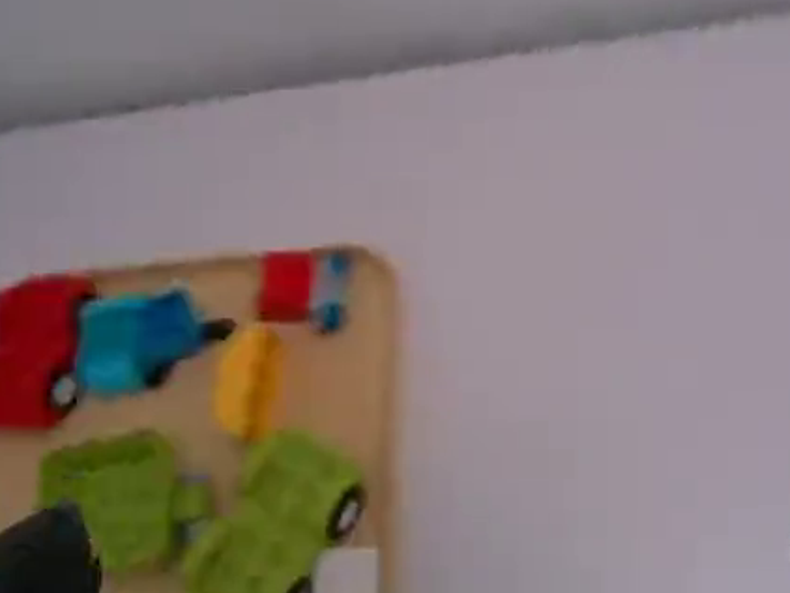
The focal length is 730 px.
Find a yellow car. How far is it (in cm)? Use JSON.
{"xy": [251, 358], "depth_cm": 39.0}
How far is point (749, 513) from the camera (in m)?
0.343
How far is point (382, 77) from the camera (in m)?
0.524
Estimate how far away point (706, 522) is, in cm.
34.4
